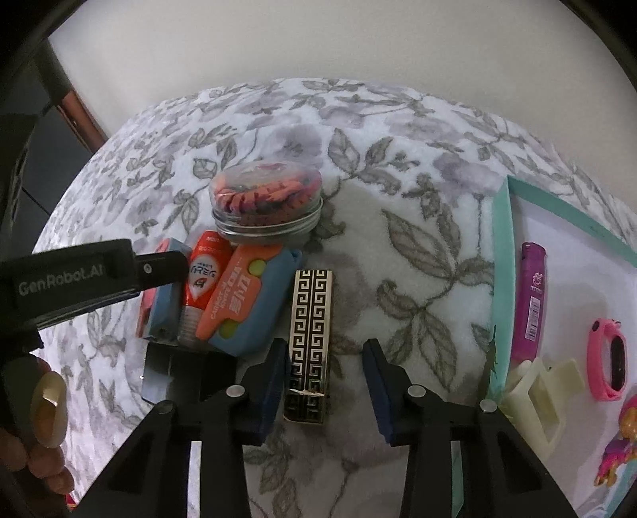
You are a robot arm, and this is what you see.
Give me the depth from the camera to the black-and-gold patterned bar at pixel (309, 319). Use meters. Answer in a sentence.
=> Seen from the camera, the black-and-gold patterned bar at pixel (309, 319) lies at a depth of 0.119 meters.
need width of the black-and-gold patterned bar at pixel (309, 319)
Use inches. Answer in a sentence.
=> From the image, the width of the black-and-gold patterned bar at pixel (309, 319) is estimated at 0.8 inches.
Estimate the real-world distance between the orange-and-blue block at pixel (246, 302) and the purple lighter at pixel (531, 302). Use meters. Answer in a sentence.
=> From the orange-and-blue block at pixel (246, 302) to the purple lighter at pixel (531, 302) it is 0.161 meters.
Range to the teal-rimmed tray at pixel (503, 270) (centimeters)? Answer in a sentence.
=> From where the picture was taken, the teal-rimmed tray at pixel (503, 270) is about 11.0 centimeters away.
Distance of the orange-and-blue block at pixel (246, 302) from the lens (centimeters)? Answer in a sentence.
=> The distance between the lens and the orange-and-blue block at pixel (246, 302) is 12.1 centimeters.
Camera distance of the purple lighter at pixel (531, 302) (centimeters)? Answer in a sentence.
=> In camera coordinates, the purple lighter at pixel (531, 302) has a depth of 10.3 centimeters.
